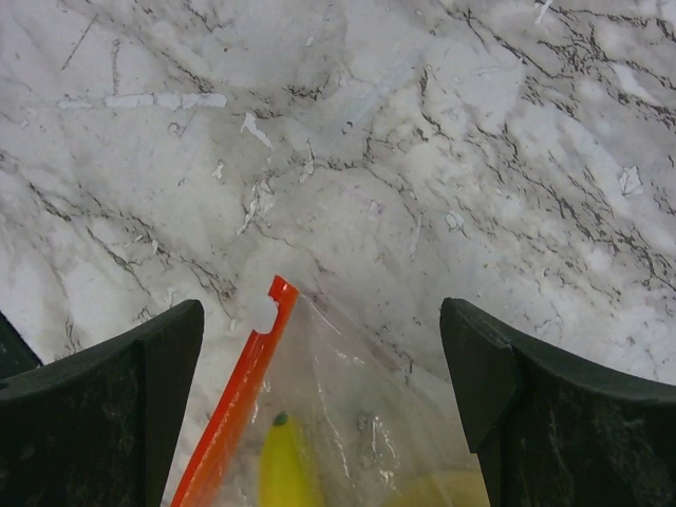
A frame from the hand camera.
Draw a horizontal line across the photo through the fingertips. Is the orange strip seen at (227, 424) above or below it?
below
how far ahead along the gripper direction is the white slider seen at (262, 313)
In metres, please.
about 0.014 m
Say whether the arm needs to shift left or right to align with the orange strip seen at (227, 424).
left
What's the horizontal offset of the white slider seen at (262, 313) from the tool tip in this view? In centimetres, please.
left 2.6 cm
